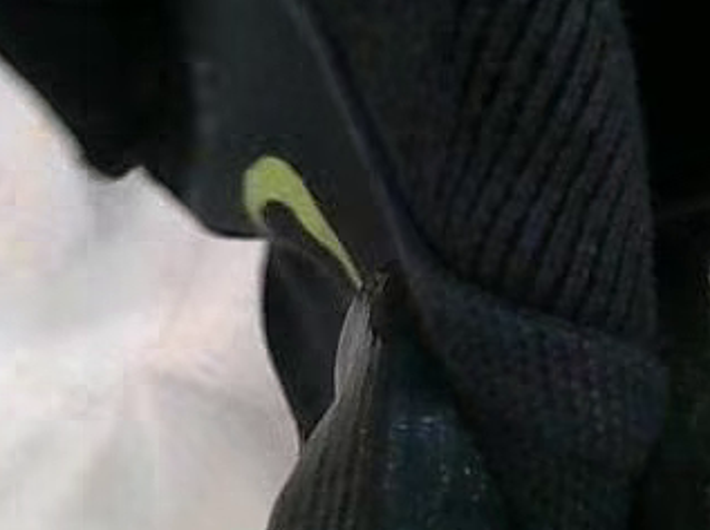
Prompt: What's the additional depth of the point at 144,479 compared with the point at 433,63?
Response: Just about 75.8 centimetres.

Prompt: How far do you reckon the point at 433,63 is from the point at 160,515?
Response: approx 80.2 centimetres

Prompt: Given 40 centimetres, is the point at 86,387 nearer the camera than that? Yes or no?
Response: no

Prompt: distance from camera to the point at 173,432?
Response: 82.5 centimetres from the camera.

